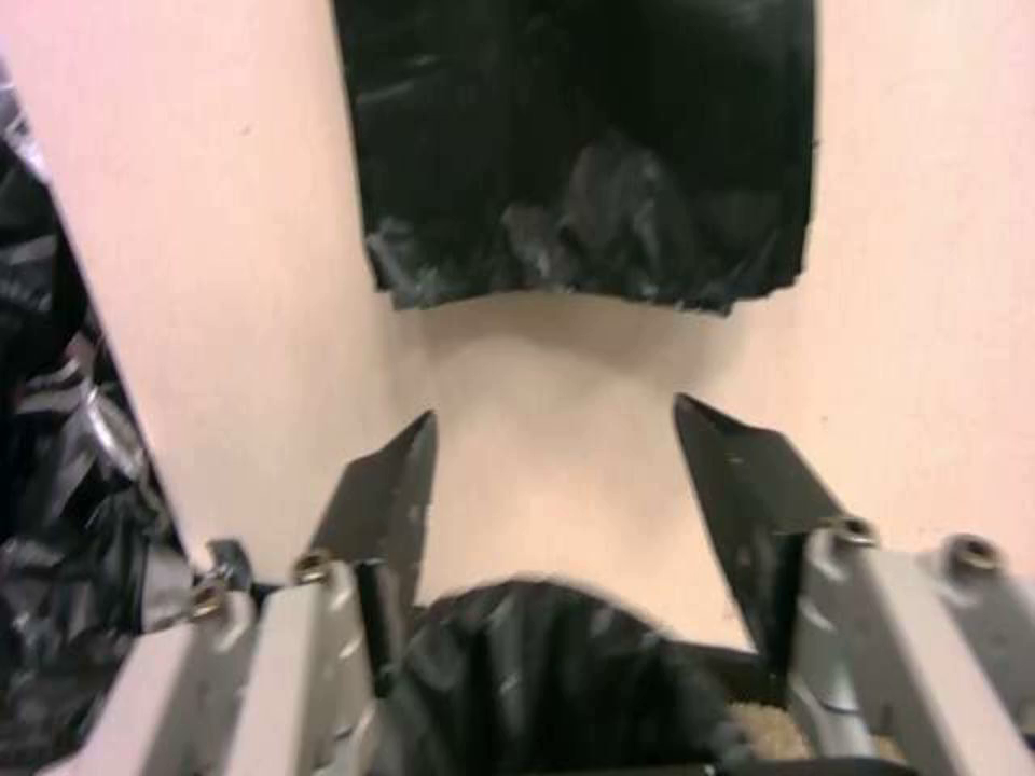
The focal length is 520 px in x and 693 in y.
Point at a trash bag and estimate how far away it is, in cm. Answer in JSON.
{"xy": [612, 147], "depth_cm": 32.2}
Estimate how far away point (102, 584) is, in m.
0.617
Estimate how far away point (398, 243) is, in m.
0.397
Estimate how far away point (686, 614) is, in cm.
54.5
